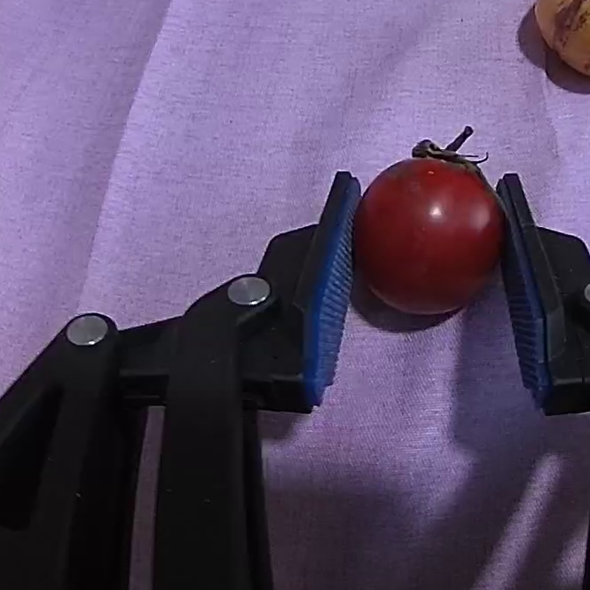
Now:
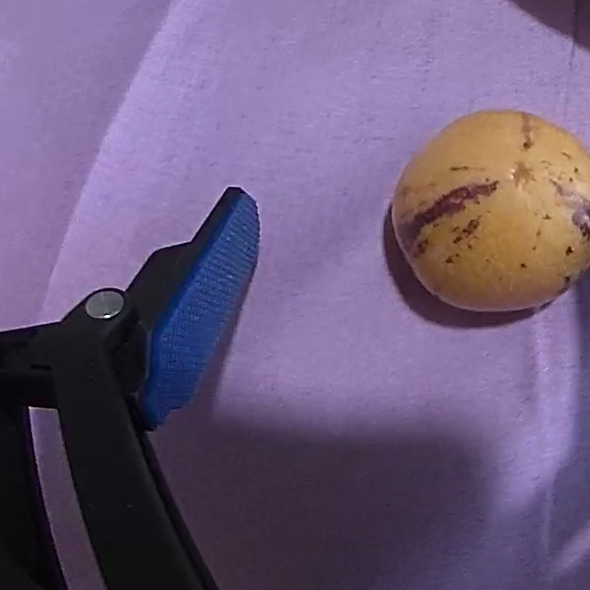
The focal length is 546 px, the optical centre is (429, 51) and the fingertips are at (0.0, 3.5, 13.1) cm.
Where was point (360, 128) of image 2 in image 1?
out of view
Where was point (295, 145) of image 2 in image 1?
out of view
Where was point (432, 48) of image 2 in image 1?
out of view
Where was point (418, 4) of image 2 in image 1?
out of view
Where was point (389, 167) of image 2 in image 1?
[427, 5]
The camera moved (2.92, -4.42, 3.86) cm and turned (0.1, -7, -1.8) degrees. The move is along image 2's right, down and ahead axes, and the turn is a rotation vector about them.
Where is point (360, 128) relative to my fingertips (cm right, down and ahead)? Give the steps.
Match in image 1: out of view, so can't triangulate
Depth by eye ≈ 14.4 cm
Right of the camera = (x − centre x) × depth / focal length = (360 − 429) × 14.4 / 546 = -1.8 cm
Down from the camera = (y − centre y) × depth / focal length = (128 − 51) × 14.4 / 546 = 2.0 cm
From the fingertips = (right, down, depth) − fingertips = (-1.8, 2.0, 14.4) − (0.0, 3.5, 13.1) = (-1.8, -1.5, 1.3) cm
Between the fingers? no
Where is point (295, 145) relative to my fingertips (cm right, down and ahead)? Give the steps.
Match in image 1: out of view, so can't triangulate
Depth by eye ≈ 13.9 cm
Right of the camera = (x − centre x) × depth / focal length = (295 − 429) × 13.9 / 546 = -3.4 cm
Down from the camera = (y − centre y) × depth / focal length = (145 − 51) × 13.9 / 546 = 2.4 cm
From the fingertips = (right, down, depth) − fingertips = (-3.4, 2.4, 13.9) − (0.0, 3.5, 13.1) = (-3.4, -1.1, 0.8) cm
Between the fingers? maybe
